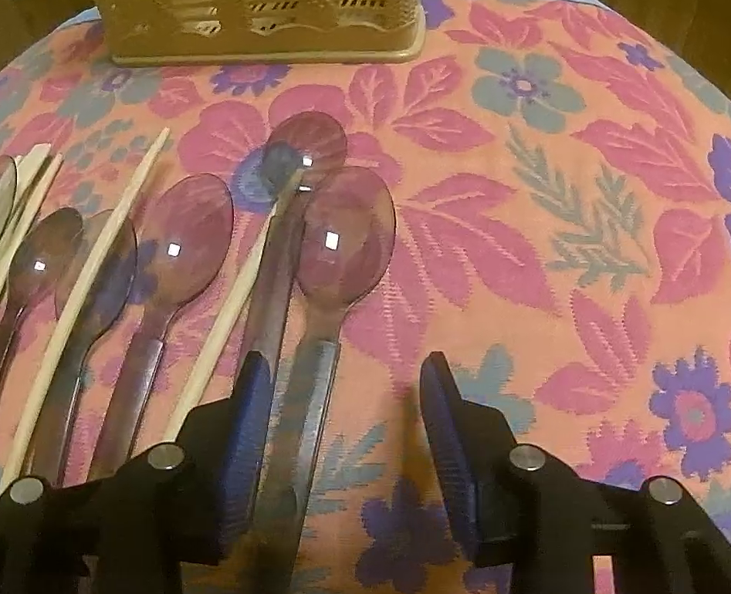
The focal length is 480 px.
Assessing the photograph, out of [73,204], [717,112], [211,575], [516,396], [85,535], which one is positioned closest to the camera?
[85,535]

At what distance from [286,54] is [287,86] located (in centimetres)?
2.4

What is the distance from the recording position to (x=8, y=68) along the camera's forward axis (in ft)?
0.82

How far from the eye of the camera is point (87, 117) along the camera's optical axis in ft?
0.69

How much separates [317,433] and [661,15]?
1.644ft

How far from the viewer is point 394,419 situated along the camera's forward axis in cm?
13.9

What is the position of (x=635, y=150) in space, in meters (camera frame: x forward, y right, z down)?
(0.190, 0.129, -0.066)

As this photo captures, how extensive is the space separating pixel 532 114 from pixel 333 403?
0.518ft

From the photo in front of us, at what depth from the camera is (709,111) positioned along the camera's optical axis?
0.678 ft

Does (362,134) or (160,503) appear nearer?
(160,503)

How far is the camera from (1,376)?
5.58 inches

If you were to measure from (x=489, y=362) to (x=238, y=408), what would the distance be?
84 millimetres

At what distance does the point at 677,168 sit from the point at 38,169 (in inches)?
12.24

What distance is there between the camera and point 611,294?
0.510 feet

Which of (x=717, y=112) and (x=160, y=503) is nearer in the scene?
(x=160, y=503)

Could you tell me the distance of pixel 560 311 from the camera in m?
0.15

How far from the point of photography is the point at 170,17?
0.20m

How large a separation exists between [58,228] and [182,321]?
8.2 cm

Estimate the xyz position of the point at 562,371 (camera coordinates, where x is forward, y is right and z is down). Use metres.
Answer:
(0.144, 0.064, 0.025)

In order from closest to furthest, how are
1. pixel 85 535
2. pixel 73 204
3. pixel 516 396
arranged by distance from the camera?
pixel 85 535
pixel 516 396
pixel 73 204

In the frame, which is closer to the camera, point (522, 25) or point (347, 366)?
point (347, 366)

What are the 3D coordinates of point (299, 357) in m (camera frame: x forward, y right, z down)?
(0.149, -0.021, 0.019)

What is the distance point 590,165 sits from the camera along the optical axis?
0.18 meters
